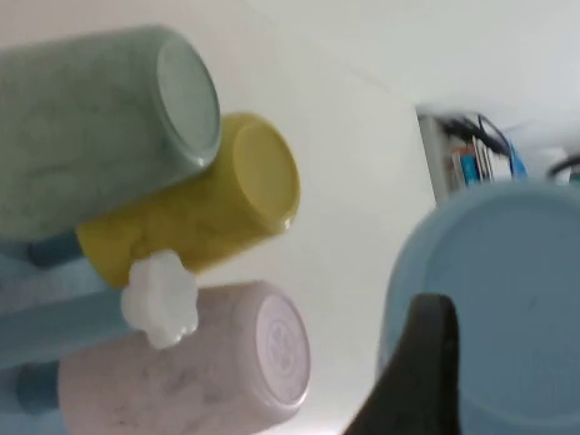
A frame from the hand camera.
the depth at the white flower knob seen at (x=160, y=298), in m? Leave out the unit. 0.260
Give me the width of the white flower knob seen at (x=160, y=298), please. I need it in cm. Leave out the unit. 2.8
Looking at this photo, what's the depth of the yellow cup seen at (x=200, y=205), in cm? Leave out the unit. 32.2
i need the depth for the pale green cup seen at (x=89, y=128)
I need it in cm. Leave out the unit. 27.4
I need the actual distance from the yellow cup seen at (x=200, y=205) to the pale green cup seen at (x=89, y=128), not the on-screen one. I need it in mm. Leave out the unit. 63
